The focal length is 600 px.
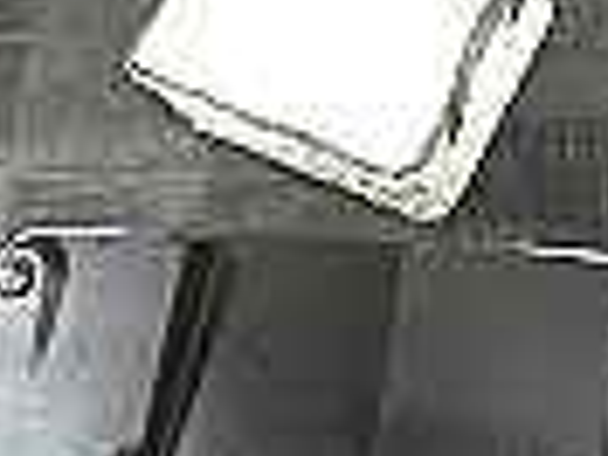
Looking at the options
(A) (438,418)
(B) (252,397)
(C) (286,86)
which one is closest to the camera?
(A) (438,418)

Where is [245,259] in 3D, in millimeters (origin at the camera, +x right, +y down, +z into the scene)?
(-55, 28, 551)

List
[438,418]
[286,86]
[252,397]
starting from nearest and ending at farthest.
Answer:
[438,418], [252,397], [286,86]

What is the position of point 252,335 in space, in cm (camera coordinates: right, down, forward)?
(-4.5, 9.1, 51.2)

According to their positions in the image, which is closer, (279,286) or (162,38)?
(279,286)

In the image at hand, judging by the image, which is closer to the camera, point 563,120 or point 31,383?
point 31,383

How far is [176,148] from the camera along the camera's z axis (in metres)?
0.868

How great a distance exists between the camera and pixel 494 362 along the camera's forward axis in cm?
40.9

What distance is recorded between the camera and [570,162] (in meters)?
0.693

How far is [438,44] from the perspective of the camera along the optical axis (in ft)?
1.907

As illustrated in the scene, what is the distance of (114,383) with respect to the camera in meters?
0.500

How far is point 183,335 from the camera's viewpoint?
1.687 feet

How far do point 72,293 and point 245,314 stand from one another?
0.167 metres

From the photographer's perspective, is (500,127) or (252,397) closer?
(252,397)

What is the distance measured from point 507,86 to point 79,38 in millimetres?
690

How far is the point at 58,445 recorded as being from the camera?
1.642 ft

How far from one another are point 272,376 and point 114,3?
0.750 meters

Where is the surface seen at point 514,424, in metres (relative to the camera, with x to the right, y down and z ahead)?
(0.128, 0.121, 0.395)

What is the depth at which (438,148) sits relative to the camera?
573mm

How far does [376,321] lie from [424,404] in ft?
0.286

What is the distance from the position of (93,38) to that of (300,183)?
1.540ft

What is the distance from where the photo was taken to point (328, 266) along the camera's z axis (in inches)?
20.50

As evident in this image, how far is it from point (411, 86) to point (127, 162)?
1.587 feet
